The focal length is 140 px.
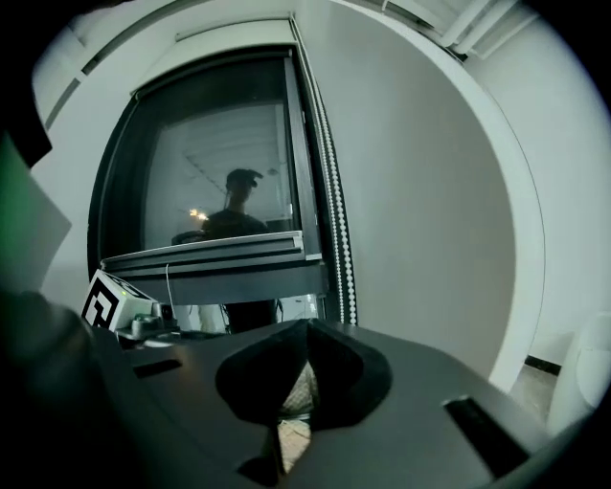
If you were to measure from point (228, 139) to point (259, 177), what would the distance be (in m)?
0.149

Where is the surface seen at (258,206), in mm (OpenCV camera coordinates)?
(-104, -84, 304)

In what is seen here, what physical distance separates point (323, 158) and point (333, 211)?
0.113 meters

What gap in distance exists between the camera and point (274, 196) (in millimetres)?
309

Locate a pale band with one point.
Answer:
[228,38]

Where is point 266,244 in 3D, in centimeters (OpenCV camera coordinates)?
(-7.8, 0.0, 28.5)

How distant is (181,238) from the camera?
278 mm

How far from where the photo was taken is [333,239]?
10.17 inches

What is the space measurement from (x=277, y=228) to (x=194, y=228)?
0.194 metres

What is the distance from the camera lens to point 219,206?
11.60 inches

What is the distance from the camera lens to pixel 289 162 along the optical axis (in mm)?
308

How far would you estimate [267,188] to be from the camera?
309 millimetres

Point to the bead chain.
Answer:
(341, 228)

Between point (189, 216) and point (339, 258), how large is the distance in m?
0.349

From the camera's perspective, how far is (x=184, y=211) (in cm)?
28.5

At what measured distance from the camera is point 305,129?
31.0cm
